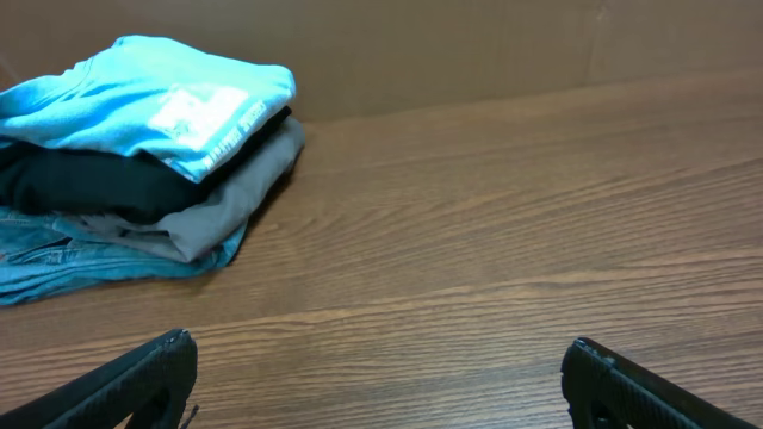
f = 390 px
If the end effector travels 20 cm straight along where it's pointed, does it stop short of the blue cloth located at x=168, y=100?
=> yes
If the end effector travels 30 cm straight along where it's pointed, does it stop short of the black garment located at x=78, y=182?
=> no
Test item: indicate whether the black garment located at x=78, y=182 is located left or right of the gripper.
=> left
up or down in the cam view to aim at the blue cloth located at x=168, y=100
=> up
How far laterally do the gripper fingers have to travel to be aligned with the blue cloth located at x=168, y=100?
=> left 18.8 cm
